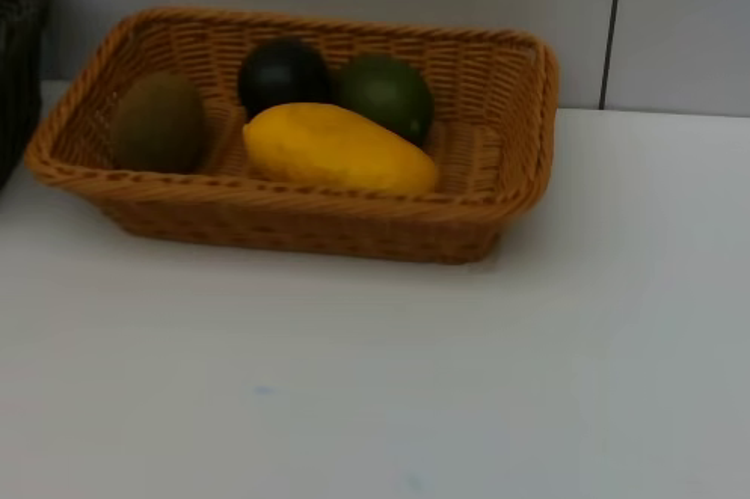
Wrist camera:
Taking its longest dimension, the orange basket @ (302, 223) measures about 297 mm.
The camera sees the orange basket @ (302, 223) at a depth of 534 mm.
